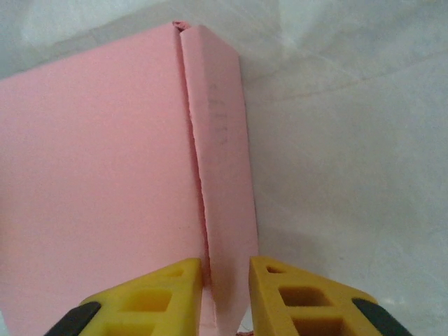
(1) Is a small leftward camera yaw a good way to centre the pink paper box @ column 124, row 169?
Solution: Yes
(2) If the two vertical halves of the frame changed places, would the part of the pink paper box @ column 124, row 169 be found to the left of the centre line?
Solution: No
